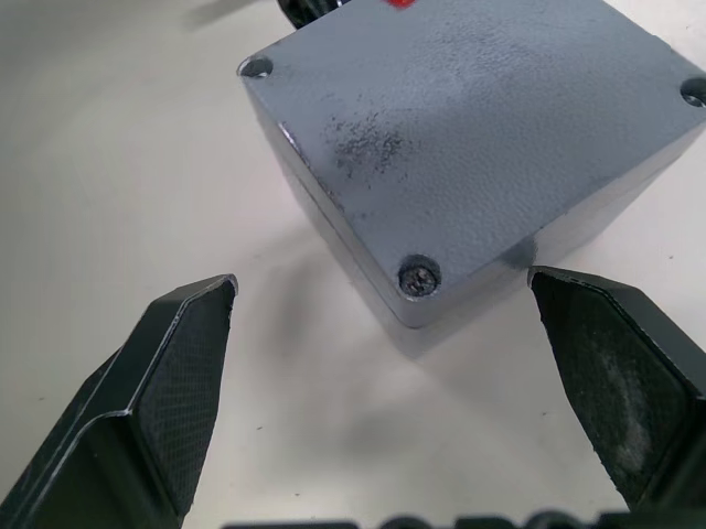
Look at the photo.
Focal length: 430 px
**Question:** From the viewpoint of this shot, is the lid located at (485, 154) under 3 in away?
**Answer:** No

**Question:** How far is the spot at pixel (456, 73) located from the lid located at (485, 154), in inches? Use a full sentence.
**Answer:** The lid located at (485, 154) lies at a distance from the spot at pixel (456, 73) of about 0.9 in.

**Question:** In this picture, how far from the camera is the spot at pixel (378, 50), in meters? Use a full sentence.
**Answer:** From the viewpoint of this photo, the spot at pixel (378, 50) is 0.107 m away.

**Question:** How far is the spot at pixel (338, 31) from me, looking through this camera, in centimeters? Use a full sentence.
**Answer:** The spot at pixel (338, 31) has a depth from the camera of 11.1 cm.

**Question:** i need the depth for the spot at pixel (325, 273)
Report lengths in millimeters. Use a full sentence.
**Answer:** The camera sees the spot at pixel (325, 273) at a depth of 151 mm.

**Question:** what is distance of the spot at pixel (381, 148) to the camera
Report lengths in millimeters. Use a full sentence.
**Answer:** The spot at pixel (381, 148) is at a depth of 96 mm.

